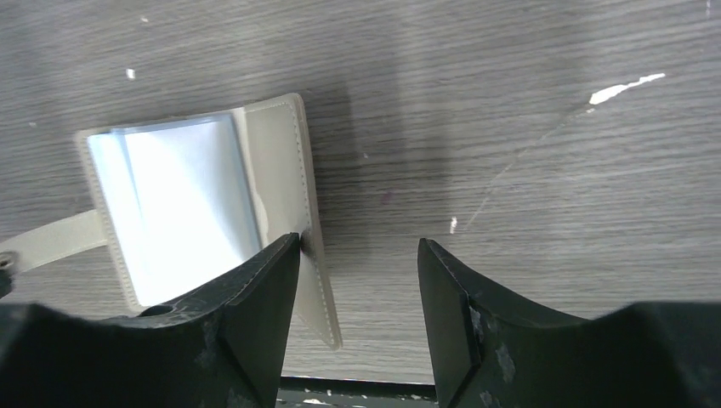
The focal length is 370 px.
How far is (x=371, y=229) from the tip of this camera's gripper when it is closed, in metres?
0.041

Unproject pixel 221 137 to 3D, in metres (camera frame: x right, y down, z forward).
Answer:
(-0.072, -0.035, 0.187)

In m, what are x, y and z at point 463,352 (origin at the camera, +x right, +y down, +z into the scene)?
(0.023, 0.033, 0.083)

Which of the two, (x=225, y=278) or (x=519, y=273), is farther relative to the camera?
(x=519, y=273)

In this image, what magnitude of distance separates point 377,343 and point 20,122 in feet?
0.822

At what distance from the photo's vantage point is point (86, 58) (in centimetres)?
19.8

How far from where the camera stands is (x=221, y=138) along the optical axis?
187 mm

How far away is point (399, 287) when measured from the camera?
0.643ft

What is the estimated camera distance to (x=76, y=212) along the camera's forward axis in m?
0.230

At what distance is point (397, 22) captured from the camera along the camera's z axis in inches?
6.28

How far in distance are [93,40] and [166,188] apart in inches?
3.47

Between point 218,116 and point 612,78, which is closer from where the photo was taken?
point 612,78

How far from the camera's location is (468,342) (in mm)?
79

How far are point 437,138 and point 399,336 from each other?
0.110m

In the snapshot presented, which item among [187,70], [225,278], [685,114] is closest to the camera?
[225,278]

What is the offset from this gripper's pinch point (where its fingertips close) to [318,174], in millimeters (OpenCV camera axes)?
(-19, -32, 38)

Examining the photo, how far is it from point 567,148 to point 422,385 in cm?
15.0

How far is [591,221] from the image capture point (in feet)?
0.541

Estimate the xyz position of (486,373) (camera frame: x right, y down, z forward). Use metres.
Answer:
(0.023, 0.032, 0.069)

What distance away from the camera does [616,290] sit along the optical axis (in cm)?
17.1

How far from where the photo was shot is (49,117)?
214 millimetres

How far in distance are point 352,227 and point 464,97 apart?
0.273 ft

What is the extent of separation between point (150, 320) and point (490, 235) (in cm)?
14.9

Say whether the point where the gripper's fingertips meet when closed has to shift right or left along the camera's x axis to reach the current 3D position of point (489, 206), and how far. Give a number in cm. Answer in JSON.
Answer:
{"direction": "right", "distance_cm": 6.3}

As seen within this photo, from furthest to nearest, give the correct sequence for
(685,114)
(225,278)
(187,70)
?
(187,70) → (685,114) → (225,278)

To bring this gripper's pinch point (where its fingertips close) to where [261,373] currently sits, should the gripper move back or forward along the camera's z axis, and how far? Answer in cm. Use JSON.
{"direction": "back", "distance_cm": 5.2}

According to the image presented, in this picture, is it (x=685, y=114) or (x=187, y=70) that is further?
(x=187, y=70)
